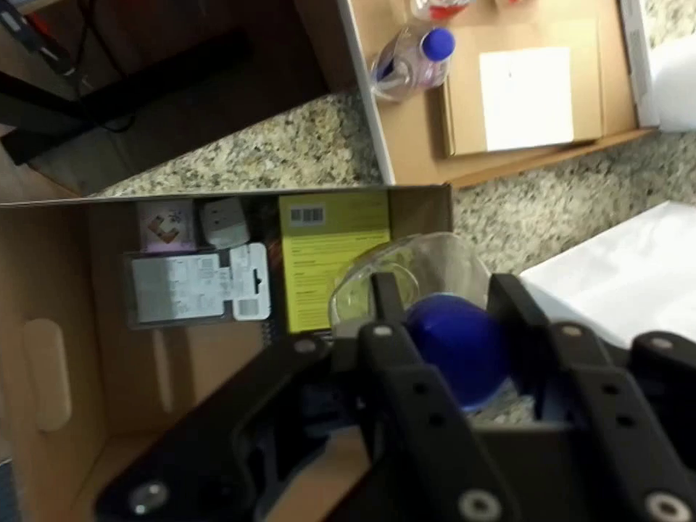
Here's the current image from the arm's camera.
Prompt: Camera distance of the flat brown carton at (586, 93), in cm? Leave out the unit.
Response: 73.7

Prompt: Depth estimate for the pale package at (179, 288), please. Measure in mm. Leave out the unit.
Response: 668

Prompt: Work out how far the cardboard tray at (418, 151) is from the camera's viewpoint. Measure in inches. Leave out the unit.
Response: 28.5

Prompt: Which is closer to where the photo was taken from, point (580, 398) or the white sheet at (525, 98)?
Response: point (580, 398)

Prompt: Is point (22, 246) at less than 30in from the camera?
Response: Yes

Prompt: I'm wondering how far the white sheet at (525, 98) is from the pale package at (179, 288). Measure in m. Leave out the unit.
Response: 0.521

